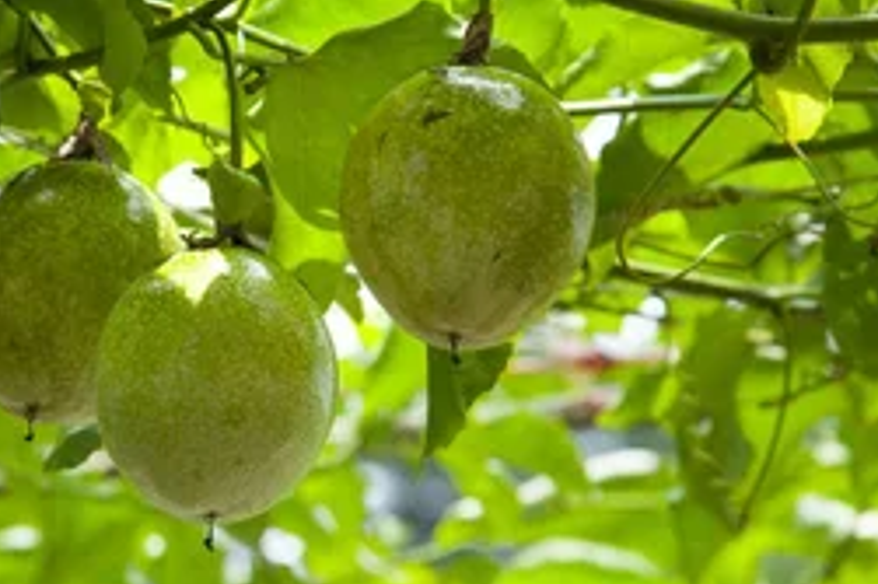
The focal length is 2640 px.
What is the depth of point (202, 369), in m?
0.90
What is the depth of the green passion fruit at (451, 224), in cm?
87.8
